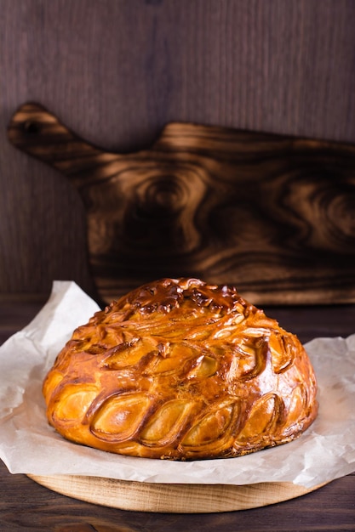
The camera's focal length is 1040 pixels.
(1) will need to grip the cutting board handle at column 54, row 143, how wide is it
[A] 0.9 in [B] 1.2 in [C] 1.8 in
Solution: [C] 1.8 in
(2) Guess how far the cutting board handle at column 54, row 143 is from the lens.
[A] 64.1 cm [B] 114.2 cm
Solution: [B] 114.2 cm
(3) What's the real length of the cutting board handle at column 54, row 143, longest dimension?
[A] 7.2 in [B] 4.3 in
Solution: [B] 4.3 in
